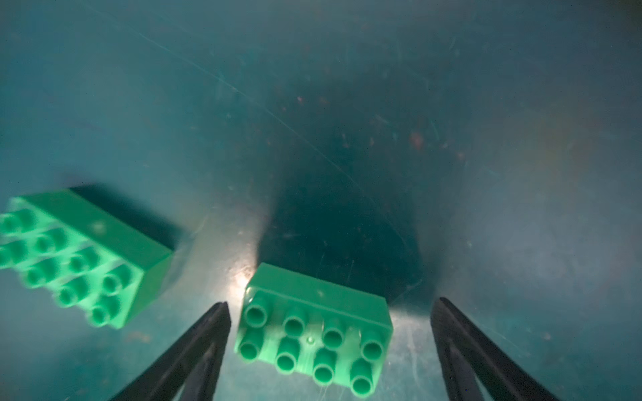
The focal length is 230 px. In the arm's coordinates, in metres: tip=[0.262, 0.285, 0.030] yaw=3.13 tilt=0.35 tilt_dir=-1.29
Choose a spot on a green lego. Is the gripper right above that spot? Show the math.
Green lego: pixel (315, 327)
Where the gripper would land: (318, 316)
Offset right in the picture ~ -0.001 m
Offset up in the picture ~ -0.004 m
Picture right, in the arm's axes = (cos(yaw), sin(yaw)) = (cos(3.13), sin(3.13)) = (-1.000, 0.012)
Picture up, in the arm's axes = (-sin(yaw), cos(yaw)) = (-0.012, -1.000)
Move = offset right * picture right + offset up * picture up = -0.001 * (-1.000, 0.012) + (-0.004) * (-0.012, -1.000) = (0.001, 0.004) m
Goal = tip + move = (0.262, 0.285) + (0.001, 0.004) = (0.263, 0.289) m
Distance to move = sqrt(0.001**2 + 0.004**2) = 0.004 m
Lined up (within 0.02 m)? 0.004 < 0.02, so yes
